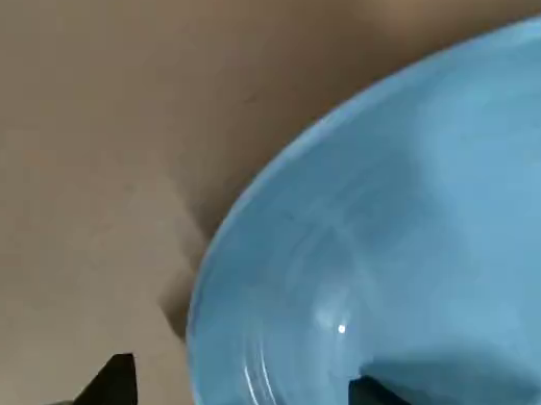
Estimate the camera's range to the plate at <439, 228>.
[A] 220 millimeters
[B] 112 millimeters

B

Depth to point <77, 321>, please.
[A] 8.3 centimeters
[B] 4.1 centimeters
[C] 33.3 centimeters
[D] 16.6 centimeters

D

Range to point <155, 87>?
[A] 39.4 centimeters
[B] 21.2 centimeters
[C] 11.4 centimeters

C

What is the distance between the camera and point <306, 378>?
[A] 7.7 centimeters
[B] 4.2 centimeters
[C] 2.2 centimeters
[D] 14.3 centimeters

D

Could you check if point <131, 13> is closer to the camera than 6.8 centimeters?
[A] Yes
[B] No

B

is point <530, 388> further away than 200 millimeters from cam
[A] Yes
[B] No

B

